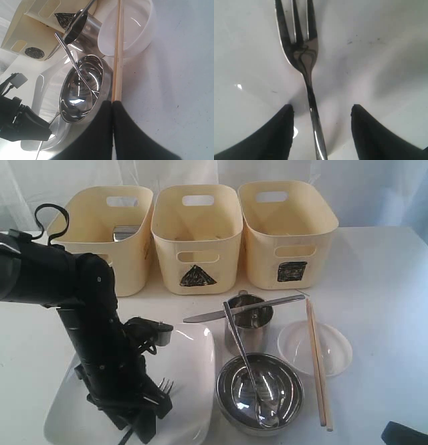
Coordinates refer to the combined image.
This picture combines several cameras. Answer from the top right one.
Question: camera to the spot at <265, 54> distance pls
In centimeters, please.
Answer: Roughly 10 centimeters from the viewpoint.

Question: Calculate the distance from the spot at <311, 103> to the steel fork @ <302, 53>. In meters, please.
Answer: Around 0.04 meters, point to point.

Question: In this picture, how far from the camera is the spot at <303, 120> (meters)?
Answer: It's roughly 0.13 meters from the lens.

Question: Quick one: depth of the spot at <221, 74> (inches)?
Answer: The depth is 4 inches.

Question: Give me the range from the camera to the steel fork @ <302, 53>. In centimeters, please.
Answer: Roughly 11 centimeters from the viewpoint.

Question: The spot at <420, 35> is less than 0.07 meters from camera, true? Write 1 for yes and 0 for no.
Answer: 0

